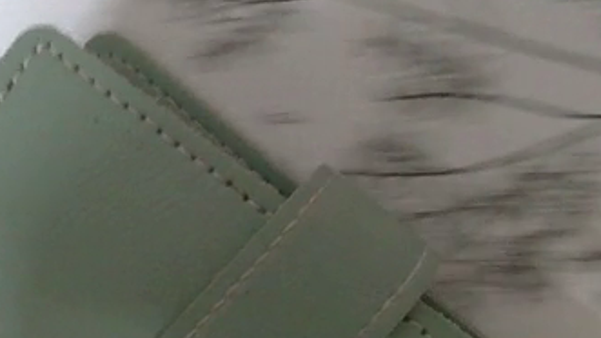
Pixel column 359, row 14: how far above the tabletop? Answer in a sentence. Measured up from the tabletop, pixel column 359, row 14 is at 0.0 inches.
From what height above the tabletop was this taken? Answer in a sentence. The lens's height over the tabletop is 4.3 inches.
